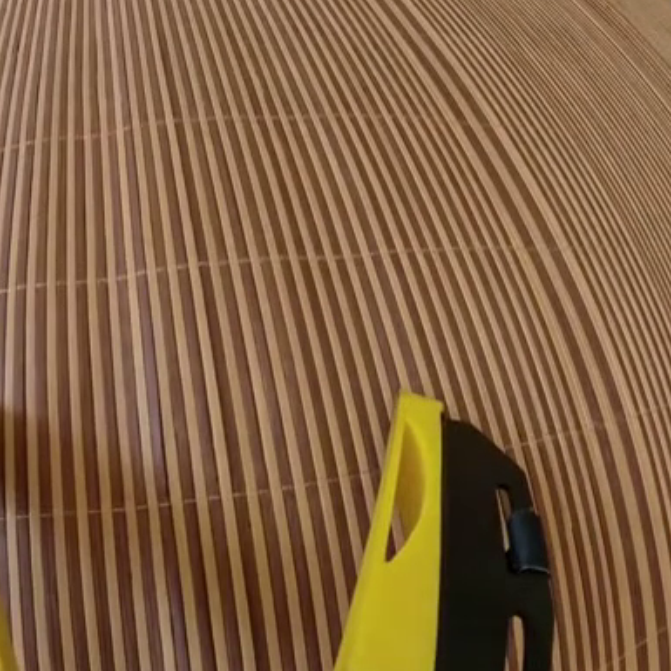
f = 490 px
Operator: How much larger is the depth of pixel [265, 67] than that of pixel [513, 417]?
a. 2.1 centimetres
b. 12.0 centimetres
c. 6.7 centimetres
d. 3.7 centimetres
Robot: c.
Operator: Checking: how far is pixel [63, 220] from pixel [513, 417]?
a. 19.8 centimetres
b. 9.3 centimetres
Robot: a.
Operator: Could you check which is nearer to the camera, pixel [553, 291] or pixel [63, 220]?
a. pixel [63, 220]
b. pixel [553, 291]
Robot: a.
